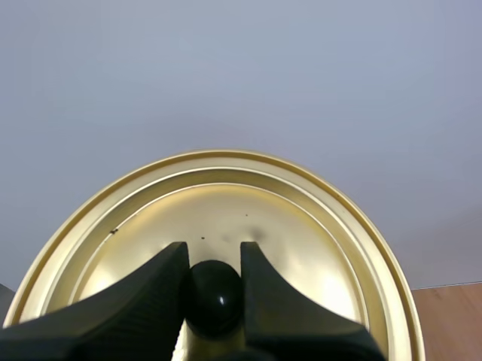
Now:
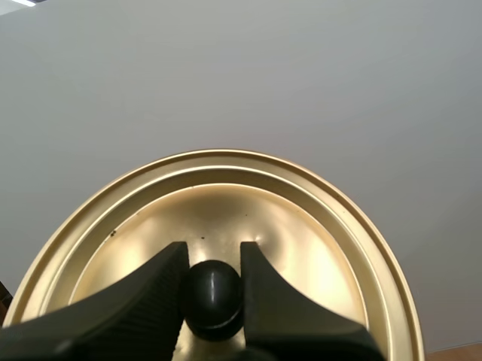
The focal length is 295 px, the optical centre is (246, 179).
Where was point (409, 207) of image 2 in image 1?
out of view
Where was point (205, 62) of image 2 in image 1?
out of view
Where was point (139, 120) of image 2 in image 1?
out of view
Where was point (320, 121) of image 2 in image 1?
out of view
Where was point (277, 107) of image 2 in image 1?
out of view
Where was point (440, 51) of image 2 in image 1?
out of view
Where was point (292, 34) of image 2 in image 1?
out of view
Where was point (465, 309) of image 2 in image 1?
out of view
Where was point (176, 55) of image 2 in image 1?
out of view
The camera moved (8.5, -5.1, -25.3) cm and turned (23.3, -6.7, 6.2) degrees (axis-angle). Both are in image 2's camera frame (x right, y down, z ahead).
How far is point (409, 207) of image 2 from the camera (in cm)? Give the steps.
Match in image 1: out of view, so can't triangulate
Depth by eye ~ 48.1 cm
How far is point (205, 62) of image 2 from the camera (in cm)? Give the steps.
Match in image 1: out of view, so can't triangulate
Depth by eye ~ 38.6 cm
